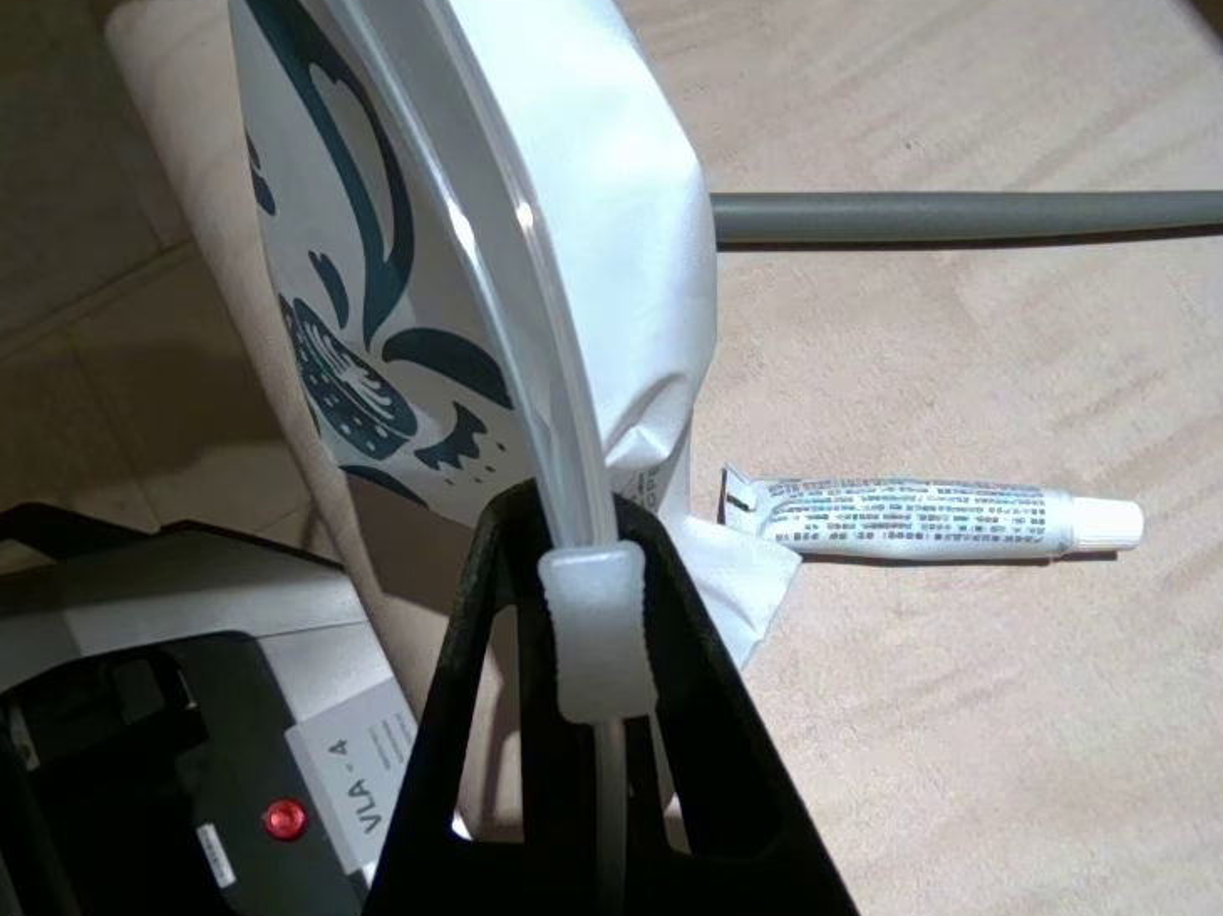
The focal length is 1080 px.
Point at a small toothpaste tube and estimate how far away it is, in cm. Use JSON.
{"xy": [923, 519], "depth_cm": 19.6}
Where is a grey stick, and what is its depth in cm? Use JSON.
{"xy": [1071, 211], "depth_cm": 21.3}
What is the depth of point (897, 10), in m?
0.23
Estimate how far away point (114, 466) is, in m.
1.12
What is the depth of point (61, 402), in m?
1.15
